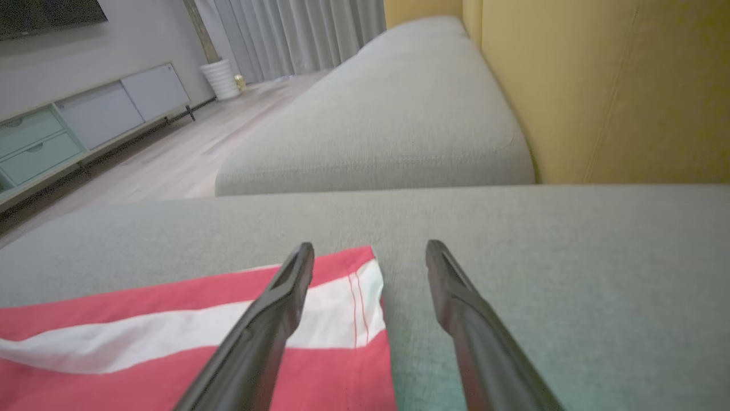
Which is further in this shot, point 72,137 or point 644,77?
point 72,137

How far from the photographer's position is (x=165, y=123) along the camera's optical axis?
2.61 meters

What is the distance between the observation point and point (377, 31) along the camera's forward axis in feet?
10.14

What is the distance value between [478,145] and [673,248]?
27.0cm

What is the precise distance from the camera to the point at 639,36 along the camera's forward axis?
0.778ft

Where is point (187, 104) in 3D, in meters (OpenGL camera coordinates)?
(-1.589, 1.112, -2.466)

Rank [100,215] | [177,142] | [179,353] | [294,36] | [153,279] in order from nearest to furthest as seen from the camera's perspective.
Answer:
[179,353], [153,279], [100,215], [177,142], [294,36]

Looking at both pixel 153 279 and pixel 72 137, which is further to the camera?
pixel 72 137

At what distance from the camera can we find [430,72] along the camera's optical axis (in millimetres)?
657

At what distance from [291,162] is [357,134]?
120 mm

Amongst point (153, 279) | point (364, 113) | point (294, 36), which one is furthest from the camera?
point (294, 36)

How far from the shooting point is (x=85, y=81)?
1983 mm

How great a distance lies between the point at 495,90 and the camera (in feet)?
1.85

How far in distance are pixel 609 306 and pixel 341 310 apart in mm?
134

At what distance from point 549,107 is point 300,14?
3.70 meters

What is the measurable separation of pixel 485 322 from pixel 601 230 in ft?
0.56

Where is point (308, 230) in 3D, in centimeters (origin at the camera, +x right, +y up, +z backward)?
(-4.9, -0.2, -24.2)

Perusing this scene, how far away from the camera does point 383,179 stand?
16.61 inches

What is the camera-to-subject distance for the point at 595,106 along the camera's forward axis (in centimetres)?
29.6

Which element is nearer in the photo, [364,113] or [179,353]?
[179,353]

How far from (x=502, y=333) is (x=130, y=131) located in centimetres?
275.1

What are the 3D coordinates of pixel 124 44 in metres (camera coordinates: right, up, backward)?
(-2.022, 1.550, -2.246)

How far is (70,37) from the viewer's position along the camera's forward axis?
187.8 centimetres
